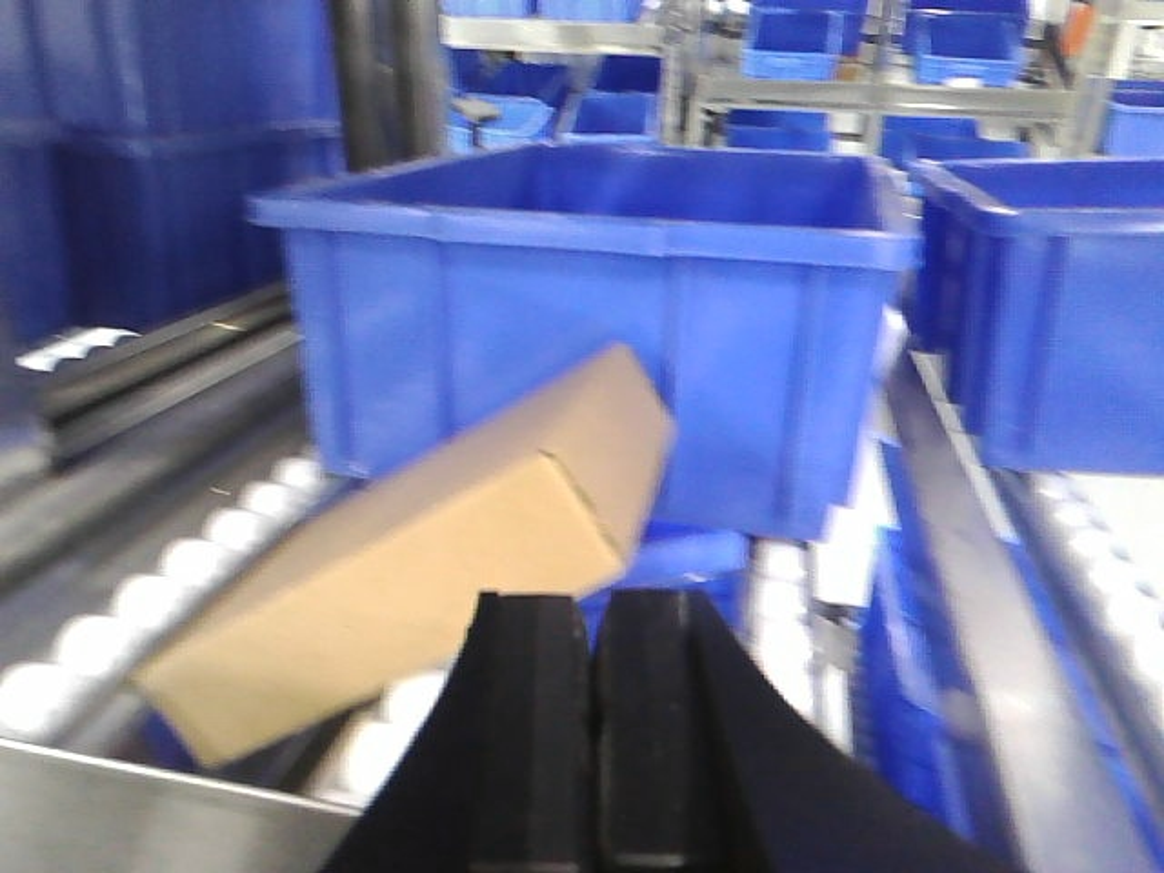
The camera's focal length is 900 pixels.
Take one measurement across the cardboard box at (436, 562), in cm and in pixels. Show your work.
Physical size ≈ 25.0 cm
Edges: (164, 716), (671, 430)
Size in the image = √((671 - 164)² + (716 - 430)²) = 582 px
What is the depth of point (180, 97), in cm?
77.0
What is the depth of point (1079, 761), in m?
0.31
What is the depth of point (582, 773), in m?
0.08
